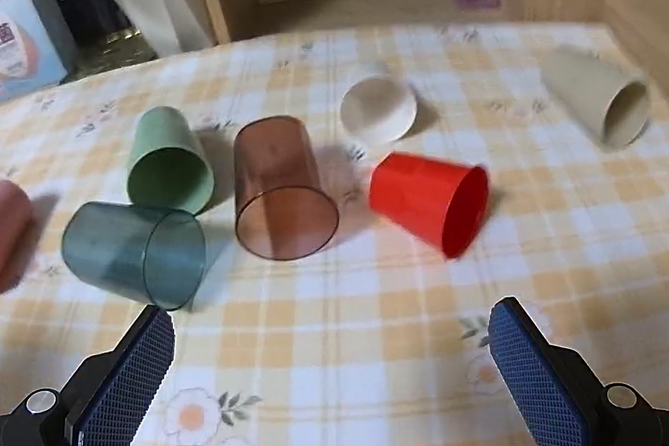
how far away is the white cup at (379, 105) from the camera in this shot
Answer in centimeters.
37.2 cm.
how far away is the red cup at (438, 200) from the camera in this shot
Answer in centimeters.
25.6 cm.
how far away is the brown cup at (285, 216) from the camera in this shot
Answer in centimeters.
28.1 cm.
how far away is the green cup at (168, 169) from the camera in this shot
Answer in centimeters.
35.7 cm.
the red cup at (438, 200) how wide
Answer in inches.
2.0 in.
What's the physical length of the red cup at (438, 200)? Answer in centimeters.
8.3 cm.
